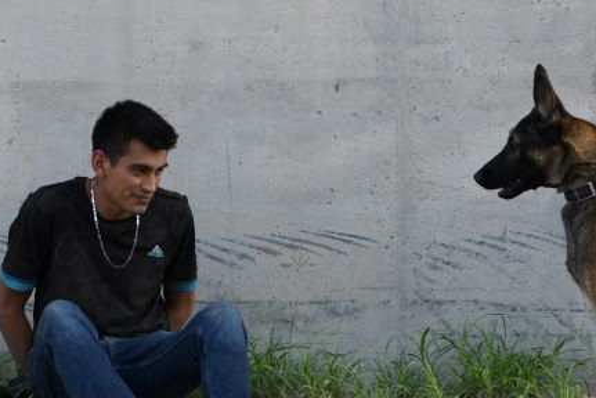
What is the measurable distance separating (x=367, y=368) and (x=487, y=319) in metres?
0.48

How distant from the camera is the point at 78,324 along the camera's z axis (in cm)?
960

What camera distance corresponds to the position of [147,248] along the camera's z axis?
10.3 m

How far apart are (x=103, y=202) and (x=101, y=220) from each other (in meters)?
0.07

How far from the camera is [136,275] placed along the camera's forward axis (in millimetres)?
10315

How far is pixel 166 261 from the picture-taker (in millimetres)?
10503

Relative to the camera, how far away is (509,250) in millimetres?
11476

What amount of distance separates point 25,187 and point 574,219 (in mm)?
2605

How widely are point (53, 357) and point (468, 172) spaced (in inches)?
94.1

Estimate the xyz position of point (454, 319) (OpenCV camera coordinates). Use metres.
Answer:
(0.57, 0.44, 11.50)

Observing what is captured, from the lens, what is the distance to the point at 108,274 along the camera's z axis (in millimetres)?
10258

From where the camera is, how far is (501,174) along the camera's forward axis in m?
9.64

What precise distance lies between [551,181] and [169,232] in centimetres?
145

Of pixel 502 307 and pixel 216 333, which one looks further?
pixel 502 307

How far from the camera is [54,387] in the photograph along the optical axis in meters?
9.98

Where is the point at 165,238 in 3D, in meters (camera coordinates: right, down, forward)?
(-0.44, 0.13, 10.41)

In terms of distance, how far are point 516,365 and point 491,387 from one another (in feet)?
0.63

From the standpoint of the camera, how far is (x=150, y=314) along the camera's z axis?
10.4m

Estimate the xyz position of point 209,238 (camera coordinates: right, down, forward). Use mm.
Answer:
(-323, 144, 11419)
